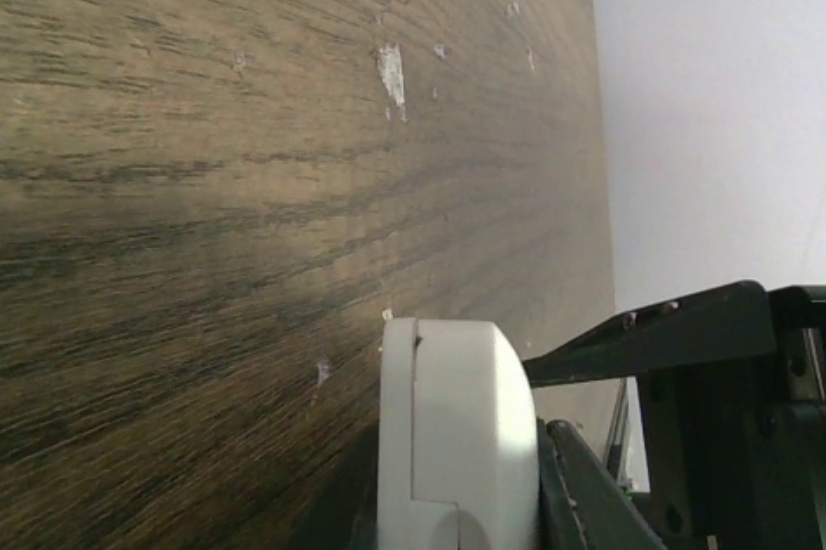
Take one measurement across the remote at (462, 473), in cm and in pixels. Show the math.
Actual size ≈ 1.8 cm
Edges: (378, 473), (538, 473)
Size in the image = 538 - 378 = 160 px
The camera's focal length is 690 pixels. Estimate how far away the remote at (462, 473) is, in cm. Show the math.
Depth = focal length * actual size / size in the image = 690 * 1.8 / 160 = 7.8 cm
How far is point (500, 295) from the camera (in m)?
0.260
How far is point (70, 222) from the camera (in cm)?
7.5
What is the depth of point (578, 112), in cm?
55.3
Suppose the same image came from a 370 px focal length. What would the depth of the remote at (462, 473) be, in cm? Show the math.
Depth = focal length * actual size / size in the image = 370 * 1.8 / 160 = 4.2 cm
